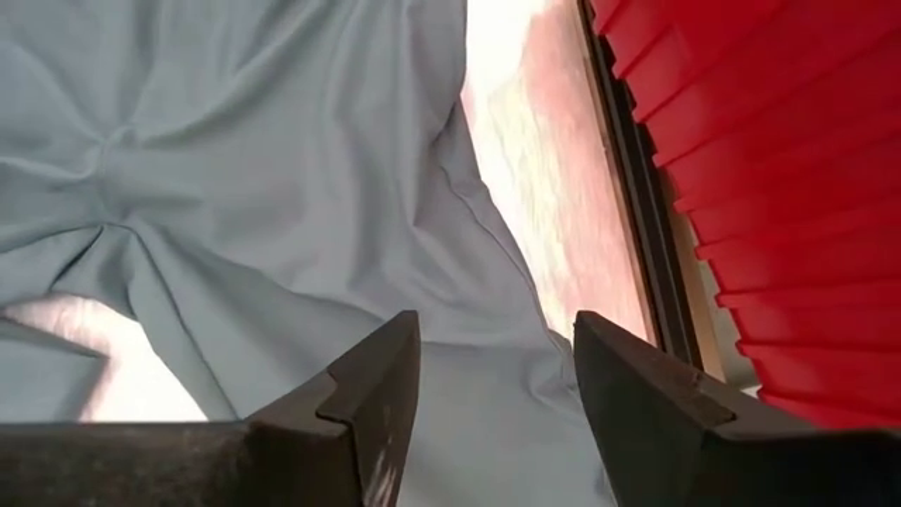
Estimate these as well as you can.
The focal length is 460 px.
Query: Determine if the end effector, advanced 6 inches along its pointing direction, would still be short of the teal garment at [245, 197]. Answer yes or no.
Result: Yes.
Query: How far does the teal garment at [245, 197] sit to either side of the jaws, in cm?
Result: 15.5 centimeters to the left.
